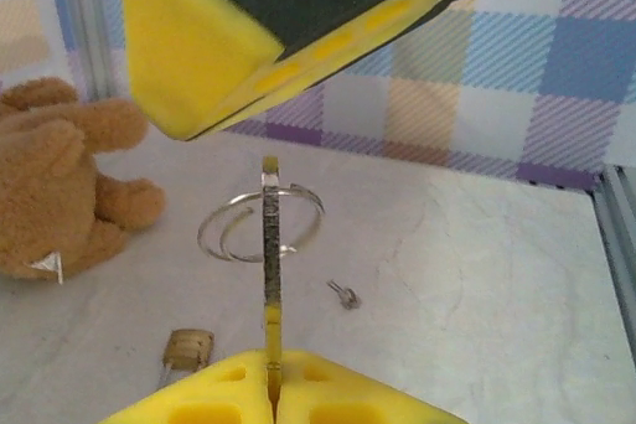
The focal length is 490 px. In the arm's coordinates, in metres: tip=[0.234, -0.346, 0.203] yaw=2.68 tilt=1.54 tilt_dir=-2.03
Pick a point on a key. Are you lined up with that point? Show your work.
Key: at (272, 258)
Where the gripper would land if lowered straight down: (274, 380)
Offset right in the image ≈ 0.000 m
Offset up in the image ≈ -0.001 m
Image right, in the arm's axes = (cos(yaw), sin(yaw)) = (cos(2.68), sin(2.68)) = (-0.895, 0.445)
Image up, in the arm's axes = (-sin(yaw), cos(yaw)) = (-0.445, -0.895)
Move = offset right × image right + offset up × image up = 0.000 × (-0.895, 0.445) + (-0.001) × (-0.445, -0.895) = (0.000, 0.001) m
Goal = tip + move = (0.234, -0.346) + (0.000, 0.001) = (0.234, -0.345) m
Distance to move = √(0.000² + 0.001²) = 0.001 m
Lined up (within 0.02 m)? 0.001 < 0.02, so yes
